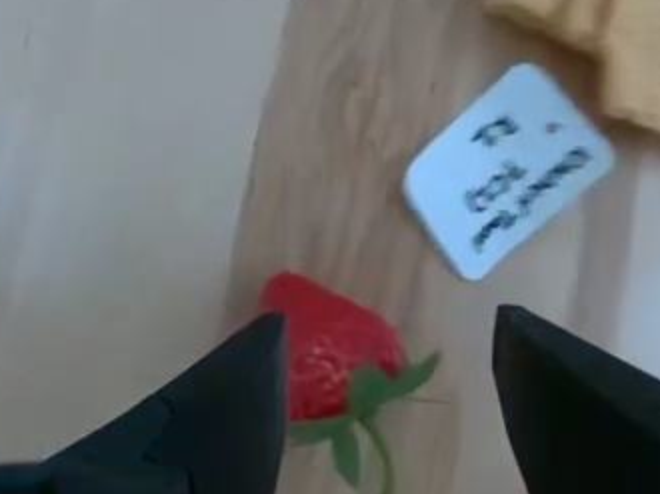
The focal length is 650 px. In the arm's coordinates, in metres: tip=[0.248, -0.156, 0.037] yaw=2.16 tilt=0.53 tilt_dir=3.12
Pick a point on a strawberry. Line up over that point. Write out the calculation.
Strawberry: at (327, 351)
Going straight down, the gripper lands at: (350, 329)
Offset right in the image ≈ -0.005 m
Offset up in the image ≈ -0.004 m
Image right, in the arm's axes = (cos(yaw), sin(yaw)) = (cos(2.16), sin(2.16)) = (-0.556, 0.831)
Image up, in the arm's axes = (-sin(yaw), cos(yaw)) = (-0.831, -0.556)
Move = offset right * image right + offset up * image up = -0.005 * (-0.556, 0.831) + (-0.004) * (-0.831, -0.556) = (0.006, -0.002) m
Goal = tip + move = (0.248, -0.156) + (0.006, -0.002) = (0.254, -0.158) m
Length of the move = sqrt(0.006^2 + (-0.002)^2) = 0.006 m
Lined up already (within 0.02 m)? 0.006 < 0.02, so yes
